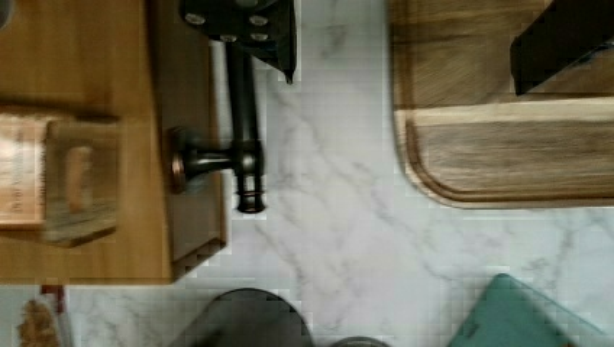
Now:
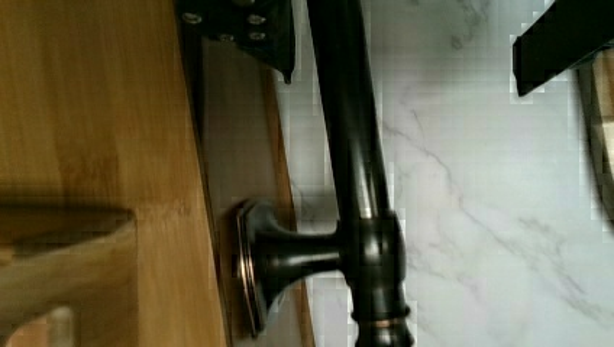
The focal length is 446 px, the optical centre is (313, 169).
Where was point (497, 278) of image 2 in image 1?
[338, 197]
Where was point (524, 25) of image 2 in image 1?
[365, 45]
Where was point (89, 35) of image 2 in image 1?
[104, 30]
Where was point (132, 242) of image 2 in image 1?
[118, 131]
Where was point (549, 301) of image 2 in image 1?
[366, 213]
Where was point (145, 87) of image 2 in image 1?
[130, 58]
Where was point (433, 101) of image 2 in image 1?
[309, 86]
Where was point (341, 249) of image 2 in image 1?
[231, 157]
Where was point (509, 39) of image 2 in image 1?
[355, 53]
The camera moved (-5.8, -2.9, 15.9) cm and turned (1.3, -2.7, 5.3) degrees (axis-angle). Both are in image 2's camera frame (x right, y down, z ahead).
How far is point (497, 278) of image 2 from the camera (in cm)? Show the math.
Same point in image 1: (338, 197)
Lens distortion: small
Corrected for the turn = (338, 197) rotated by (-1.3, 2.7, -5.3) degrees = (362, 204)
Parallax in x = 362 - 497 = -135 px
Pixels from centre = 362 - 313 = 49 px
Depth = (focal length × move right - pixels from centre × move ahead) / parallax = (446 × (-5.8) - 49 × 15.9) / (-135) = (-2586.8 - 779.1) / (-135) = -3365.9 / (-135) = 24.9 cm
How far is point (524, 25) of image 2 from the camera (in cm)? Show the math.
Same point in image 1: (365, 45)
Lens distortion: small
Corrected for the turn = (365, 45) rotated by (-1.3, 2.7, -5.3) degrees = (375, 50)
Parallax in x = 375 - 524 = -149 px
Pixels from centre = 375 - 313 = 62 px
Depth = (focal length × move right - pixels from centre × move ahead) / parallax = (446 × (-5.8) - 62 × 15.9) / (-149) = (-2586.8 - 985.8) / (-149) = -3572.6 / (-149) = 24.0 cm
